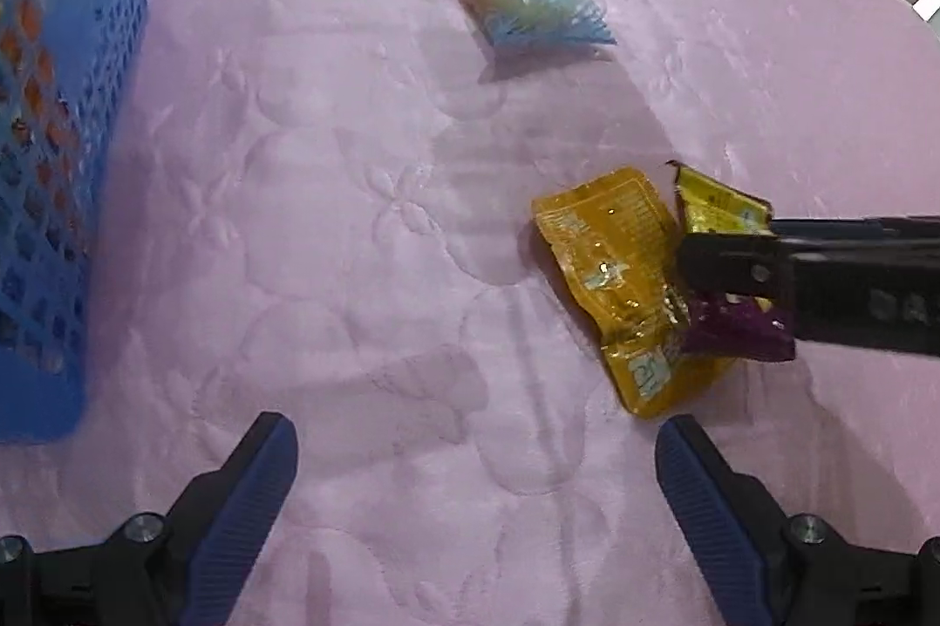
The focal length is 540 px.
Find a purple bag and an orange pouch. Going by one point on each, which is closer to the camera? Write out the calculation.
Purple bag: at (736, 334), depth ≈ 16.9 cm
Orange pouch: at (614, 264), depth ≈ 19.8 cm
Depths: 16.9 < 19.8
Closer: purple bag
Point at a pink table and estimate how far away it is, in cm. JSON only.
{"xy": [378, 212], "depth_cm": 19.3}
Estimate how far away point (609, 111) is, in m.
0.240
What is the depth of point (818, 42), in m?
0.329
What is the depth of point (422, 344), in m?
0.177
